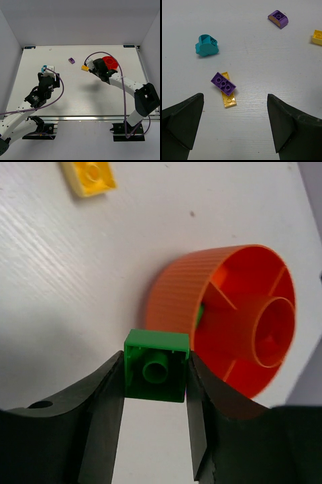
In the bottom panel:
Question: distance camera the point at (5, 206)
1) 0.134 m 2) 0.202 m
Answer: 2)

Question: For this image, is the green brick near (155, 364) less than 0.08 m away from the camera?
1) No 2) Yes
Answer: 1)

